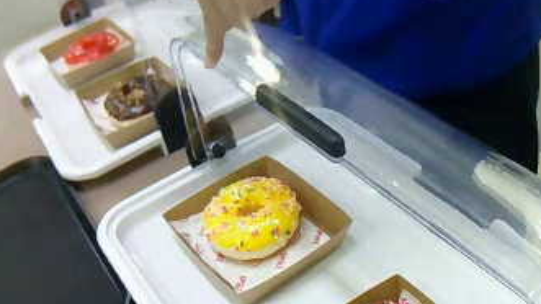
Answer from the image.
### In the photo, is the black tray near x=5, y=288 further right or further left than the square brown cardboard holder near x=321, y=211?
left

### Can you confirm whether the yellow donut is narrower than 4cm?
no

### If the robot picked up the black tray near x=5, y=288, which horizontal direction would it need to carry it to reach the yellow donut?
right

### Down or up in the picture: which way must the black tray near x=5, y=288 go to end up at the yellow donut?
up

